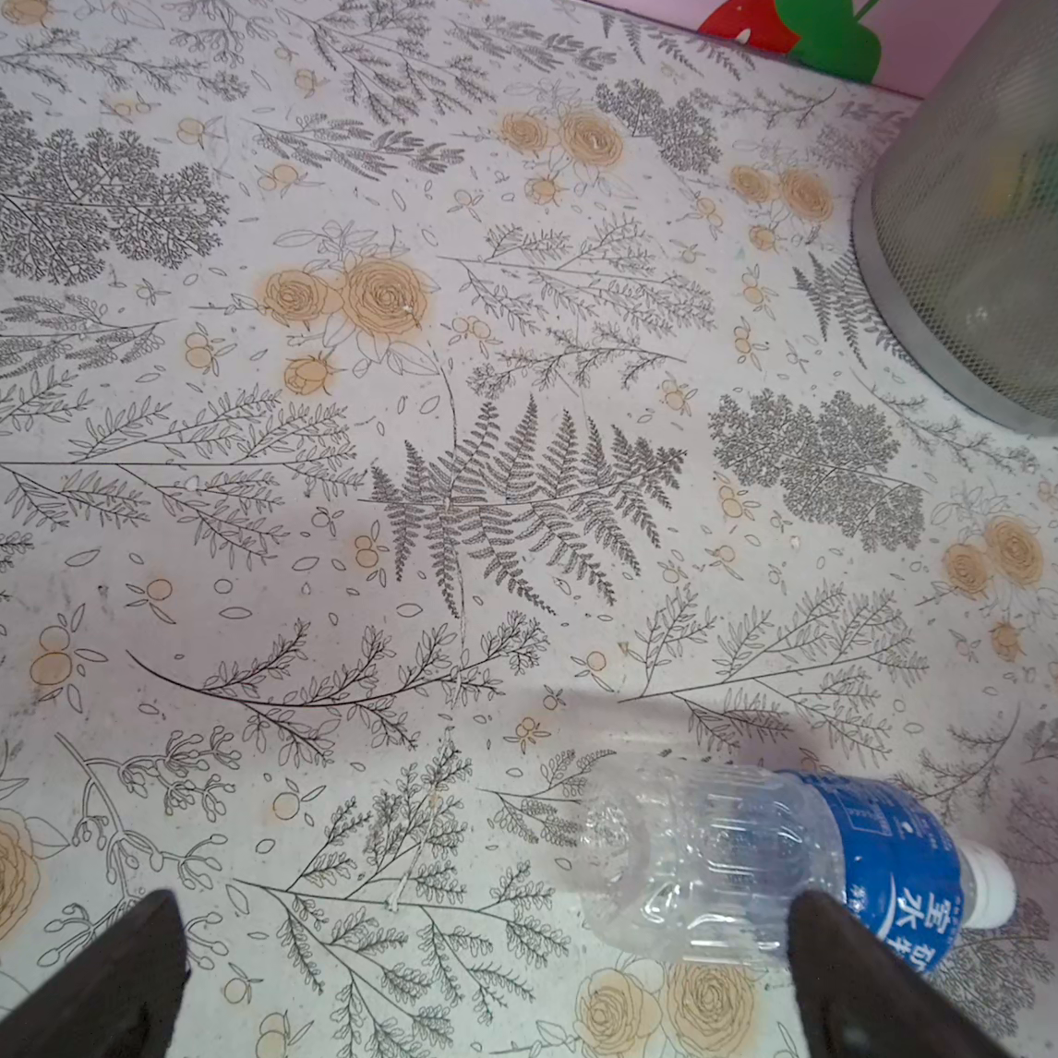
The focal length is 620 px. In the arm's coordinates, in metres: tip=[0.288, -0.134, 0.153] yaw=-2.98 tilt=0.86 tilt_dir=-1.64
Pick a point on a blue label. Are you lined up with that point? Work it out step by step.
Blue label: at (901, 856)
Where the gripper would land if lowered straight down: (399, 856)
Gap right in the image ≈ 0.156 m
Gap up in the image ≈ 0.000 m
Image right, in the arm's axes = (cos(yaw), sin(yaw)) = (cos(-2.98), sin(-2.98)) = (-0.987, -0.161)
Image up, in the arm's axes = (-sin(yaw), cos(yaw)) = (0.161, -0.987)
Move = gap right * image right + gap up * image up = 0.156 * (-0.987, -0.161) + 0.000 * (0.161, -0.987) = (-0.154, -0.025) m
Goal = tip + move = (0.288, -0.134) + (-0.154, -0.025) = (0.134, -0.159) m
Distance to move = sqrt((-0.154)^2 + (-0.025)^2) = 0.156 m
Lined up (within 0.02 m)? 0.156 >= 0.02, so no
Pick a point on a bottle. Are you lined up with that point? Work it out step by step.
Bottle: at (704, 845)
Where the gripper would land if lowered straight down: (399, 856)
Gap right in the image ≈ 0.090 m
Gap up in the image ≈ 0.005 m
Image right, in the arm's axes = (cos(yaw), sin(yaw)) = (cos(-2.98), sin(-2.98)) = (-0.987, -0.161)
Image up, in the arm's axes = (-sin(yaw), cos(yaw)) = (0.161, -0.987)
Move = gap right * image right + gap up * image up = 0.090 * (-0.987, -0.161) + 0.005 * (0.161, -0.987) = (-0.088, -0.019) m
Goal = tip + move = (0.288, -0.134) + (-0.088, -0.019) = (0.200, -0.153) m
Distance to move = sqrt((-0.088)^2 + (-0.019)^2) = 0.090 m
Lined up (within 0.02 m)? 0.090 >= 0.02, so no
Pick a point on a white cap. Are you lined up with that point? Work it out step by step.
White cap: at (993, 883)
Where the gripper would land if lowered straight down: (399, 856)
Gap right in the image ≈ 0.213 m
Gap up in the image ≈ -0.010 m
Image right, in the arm's axes = (cos(yaw), sin(yaw)) = (cos(-2.98), sin(-2.98)) = (-0.987, -0.161)
Image up, in the arm's axes = (-sin(yaw), cos(yaw)) = (0.161, -0.987)
Move = gap right * image right + gap up * image up = 0.213 * (-0.987, -0.161) + (-0.010) * (0.161, -0.987) = (-0.212, -0.024) m
Goal = tip + move = (0.288, -0.134) + (-0.212, -0.024) = (0.076, -0.158) m
Distance to move = sqrt((-0.212)^2 + (-0.024)^2) = 0.213 m
Lined up (within 0.02 m)? 0.213 >= 0.02, so no
